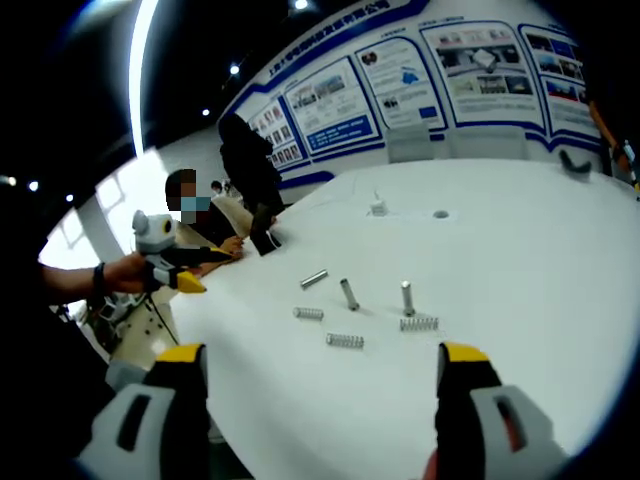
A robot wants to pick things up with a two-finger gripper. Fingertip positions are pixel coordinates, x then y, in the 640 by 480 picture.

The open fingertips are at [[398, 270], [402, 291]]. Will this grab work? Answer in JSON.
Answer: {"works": false, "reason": "misses"}

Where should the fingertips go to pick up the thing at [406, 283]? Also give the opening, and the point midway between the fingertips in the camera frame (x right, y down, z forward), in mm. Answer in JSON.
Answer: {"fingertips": [[393, 301], [423, 300]], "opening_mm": 41, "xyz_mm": [110, 70, 252]}

